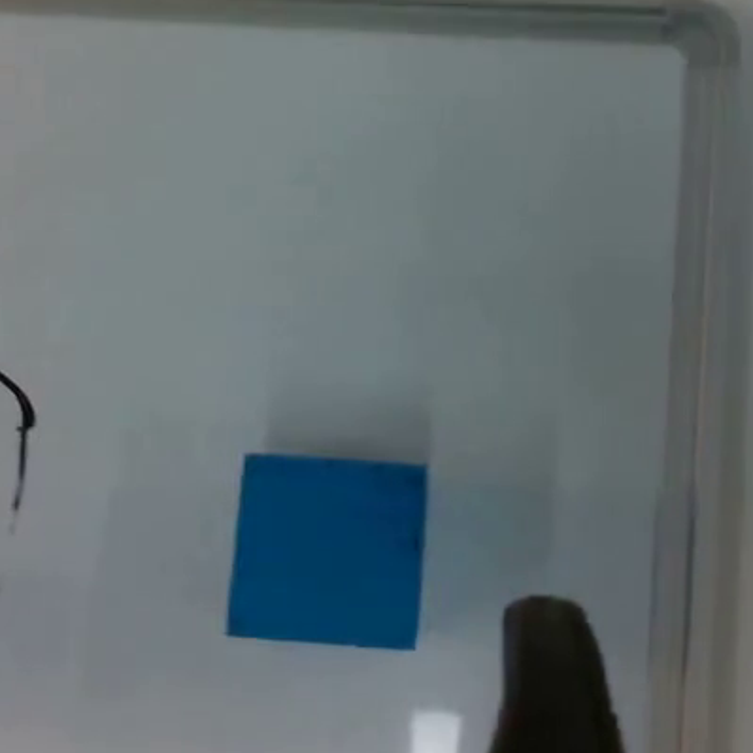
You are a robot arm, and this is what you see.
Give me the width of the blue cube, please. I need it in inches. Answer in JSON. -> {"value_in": 1.9}
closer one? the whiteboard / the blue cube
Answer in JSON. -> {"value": "blue cube"}
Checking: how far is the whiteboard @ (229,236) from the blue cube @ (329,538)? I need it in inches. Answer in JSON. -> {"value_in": 4.8}
